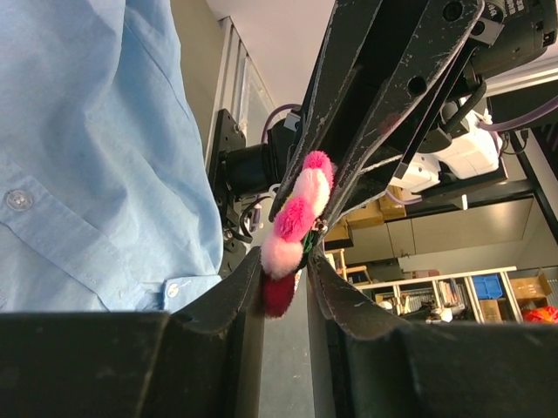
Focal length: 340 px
**is the spot at pixel [411, 125] further away than 410 mm from cam
Return JSON.**
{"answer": false}

**Distance of the spot at pixel [411, 125] relative to the spot at pixel [179, 199] (mm)? Return JSON.**
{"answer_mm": 197}

**The spot at pixel [478, 240] is how far from the camera (mm)? Return JSON.**
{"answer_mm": 4032}

**Tell me how far into the scene the spot at pixel [57, 23] sits, measured from the camera. Measure in mm. Return JSON.**
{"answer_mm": 224}

**How far off is the spot at pixel [452, 236] from whoever took this picture (mm)? Return JSON.**
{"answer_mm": 4076}

**the camera and the spot at pixel [179, 199] more than 600 mm apart? Return JSON.**
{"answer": false}

**From this vantage point, how far off is the spot at pixel [318, 211] (mm)? Return JSON.**
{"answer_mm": 118}

